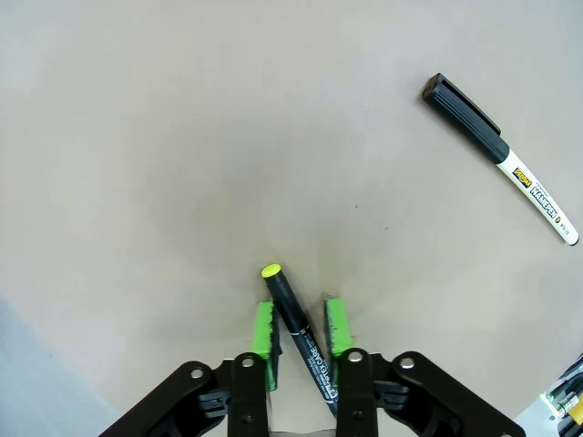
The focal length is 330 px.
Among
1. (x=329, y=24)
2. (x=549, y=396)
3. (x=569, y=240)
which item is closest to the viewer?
(x=329, y=24)

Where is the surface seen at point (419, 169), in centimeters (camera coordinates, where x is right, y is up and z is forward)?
(6.0, 2.4, 14.4)

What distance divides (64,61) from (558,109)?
0.271 metres

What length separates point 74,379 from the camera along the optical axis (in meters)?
0.175

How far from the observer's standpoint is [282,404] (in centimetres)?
17.7

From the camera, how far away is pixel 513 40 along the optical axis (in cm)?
12.6

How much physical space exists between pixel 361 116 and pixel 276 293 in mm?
88

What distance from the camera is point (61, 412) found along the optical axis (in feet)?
0.610

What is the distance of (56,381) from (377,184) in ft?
0.827

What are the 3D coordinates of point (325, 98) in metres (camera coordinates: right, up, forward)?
(0.015, 0.054, 0.136)

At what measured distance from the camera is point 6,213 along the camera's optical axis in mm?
145

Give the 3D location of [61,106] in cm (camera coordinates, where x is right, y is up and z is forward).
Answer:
(-11.7, 5.9, 13.2)

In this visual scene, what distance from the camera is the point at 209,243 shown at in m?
0.151

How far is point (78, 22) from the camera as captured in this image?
0.397 ft

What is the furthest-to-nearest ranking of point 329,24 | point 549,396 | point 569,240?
point 549,396, point 569,240, point 329,24

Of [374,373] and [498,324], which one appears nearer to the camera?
[374,373]

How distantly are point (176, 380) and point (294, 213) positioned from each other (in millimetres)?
87

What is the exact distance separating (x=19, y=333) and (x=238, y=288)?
17.4 centimetres

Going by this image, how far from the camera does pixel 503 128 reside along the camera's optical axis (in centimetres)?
13.9

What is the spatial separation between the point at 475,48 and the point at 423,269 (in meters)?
0.116

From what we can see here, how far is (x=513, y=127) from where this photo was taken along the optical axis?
0.455ft

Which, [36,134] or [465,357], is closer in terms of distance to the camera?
[36,134]

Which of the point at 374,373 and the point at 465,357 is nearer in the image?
the point at 374,373
